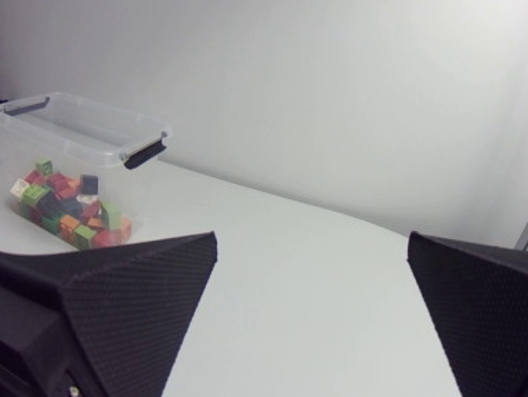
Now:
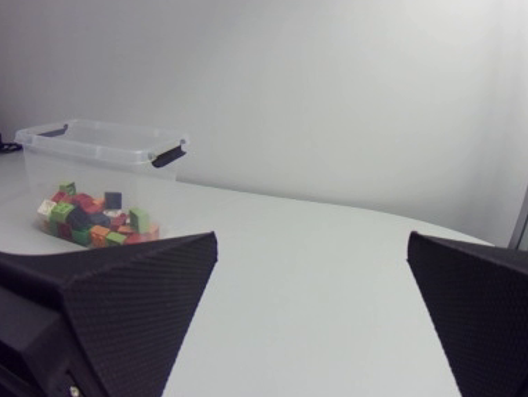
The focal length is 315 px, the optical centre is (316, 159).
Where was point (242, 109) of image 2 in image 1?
[239, 93]
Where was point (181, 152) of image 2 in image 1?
[161, 147]
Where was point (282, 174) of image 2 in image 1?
[274, 167]
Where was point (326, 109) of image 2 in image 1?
[330, 104]
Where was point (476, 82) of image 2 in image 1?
[494, 96]
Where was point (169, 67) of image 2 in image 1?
[166, 38]
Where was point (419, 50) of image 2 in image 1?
[439, 53]
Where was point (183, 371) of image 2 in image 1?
hidden
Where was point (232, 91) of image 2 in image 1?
[231, 73]
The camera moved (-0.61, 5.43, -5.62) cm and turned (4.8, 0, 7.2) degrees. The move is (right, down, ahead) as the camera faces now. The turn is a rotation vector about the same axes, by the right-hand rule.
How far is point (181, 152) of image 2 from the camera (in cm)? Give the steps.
Match in image 1: (161, 147)
Lens distortion: too large to triangulate
Estimated depth ~ 46.7 cm
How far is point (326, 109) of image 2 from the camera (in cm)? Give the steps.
Match in image 1: (330, 104)
Lens distortion: small
With the camera's turn undone = (330, 104) rotated by (-4.8, 0, -7.2) degrees = (325, 129)
Parallax in y = 129 - 109 = 20 px
Pixels from centre = 129 - 159 = -30 px
Depth = (focal length * move down - pixels from centre * move ahead) / parallax = (315 * 5.43 - (-30) * (-5.62)) / 20 = (1710.45 - 168.6) / 20 = 1541.85 / 20 = 77.1 cm
